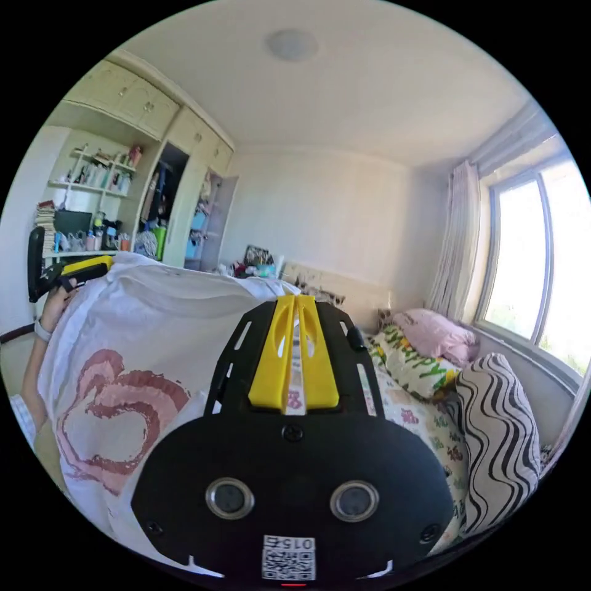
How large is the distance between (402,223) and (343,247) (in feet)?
2.941

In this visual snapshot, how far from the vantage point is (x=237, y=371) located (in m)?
0.068

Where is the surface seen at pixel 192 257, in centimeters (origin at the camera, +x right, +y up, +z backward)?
(-163.8, 66.2, -242.8)

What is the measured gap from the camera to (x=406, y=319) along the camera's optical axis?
1488 mm

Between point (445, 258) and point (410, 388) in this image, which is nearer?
point (410, 388)

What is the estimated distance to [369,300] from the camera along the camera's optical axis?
6.857 ft

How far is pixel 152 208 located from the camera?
4.793ft

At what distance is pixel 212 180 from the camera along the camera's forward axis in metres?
2.139

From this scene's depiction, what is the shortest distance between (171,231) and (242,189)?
121.7 centimetres

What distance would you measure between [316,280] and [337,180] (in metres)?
1.418

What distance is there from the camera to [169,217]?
169.8cm

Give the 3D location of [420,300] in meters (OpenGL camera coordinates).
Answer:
(1.683, -0.018, -2.005)

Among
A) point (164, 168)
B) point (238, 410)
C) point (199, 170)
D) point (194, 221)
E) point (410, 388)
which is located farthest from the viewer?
point (194, 221)

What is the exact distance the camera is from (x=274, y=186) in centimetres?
217.2

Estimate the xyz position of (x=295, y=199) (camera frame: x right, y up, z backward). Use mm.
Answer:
(-14, 1363, -2156)

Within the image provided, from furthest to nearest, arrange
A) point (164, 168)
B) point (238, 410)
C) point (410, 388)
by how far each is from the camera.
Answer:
point (164, 168) > point (410, 388) > point (238, 410)

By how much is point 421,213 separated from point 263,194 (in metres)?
2.238

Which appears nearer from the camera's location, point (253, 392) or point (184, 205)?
point (253, 392)

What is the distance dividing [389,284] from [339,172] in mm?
1671

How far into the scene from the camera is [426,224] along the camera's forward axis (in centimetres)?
182.7

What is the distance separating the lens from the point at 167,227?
172.2cm

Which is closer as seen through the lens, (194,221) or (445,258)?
(445,258)

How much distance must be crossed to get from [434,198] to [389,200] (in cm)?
70.6
